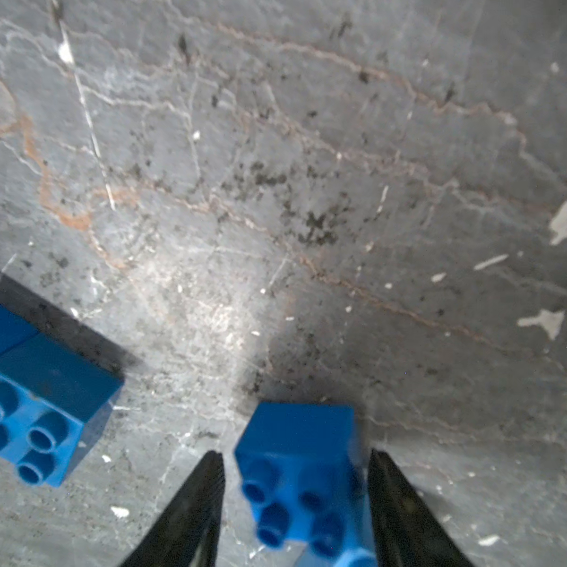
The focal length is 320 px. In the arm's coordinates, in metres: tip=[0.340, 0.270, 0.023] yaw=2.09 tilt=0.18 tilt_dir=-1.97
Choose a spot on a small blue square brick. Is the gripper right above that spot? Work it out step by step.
Small blue square brick: pixel (300, 442)
Going straight down, the gripper lands at: (303, 465)
Error right in the picture ≈ -0.001 m
Error up in the picture ≈ 0.013 m
Picture right, in the arm's axes = (cos(yaw), sin(yaw)) = (cos(2.09), sin(2.09)) = (-0.496, 0.868)
Picture up, in the arm's axes = (-sin(yaw), cos(yaw)) = (-0.868, -0.496)
Move = error right * picture right + error up * picture up = -0.001 * (-0.496, 0.868) + 0.013 * (-0.868, -0.496) = (-0.011, -0.007) m
New position = tip + move = (0.340, 0.270) + (-0.011, -0.007) = (0.329, 0.263) m
Distance to move = sqrt((-0.011)^2 + (-0.007)^2) = 0.013 m
Lined up (within 0.02 m)? 0.013 < 0.02, so yes
